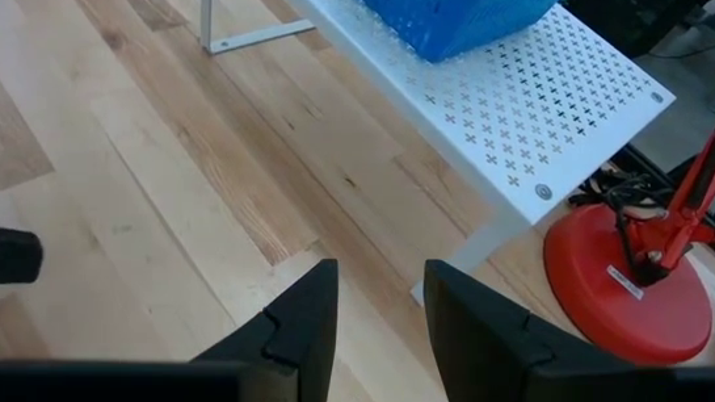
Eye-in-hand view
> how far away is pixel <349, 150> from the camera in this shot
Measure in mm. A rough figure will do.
394
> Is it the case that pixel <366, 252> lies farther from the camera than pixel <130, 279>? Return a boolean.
true
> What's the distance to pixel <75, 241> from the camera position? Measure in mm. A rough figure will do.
277
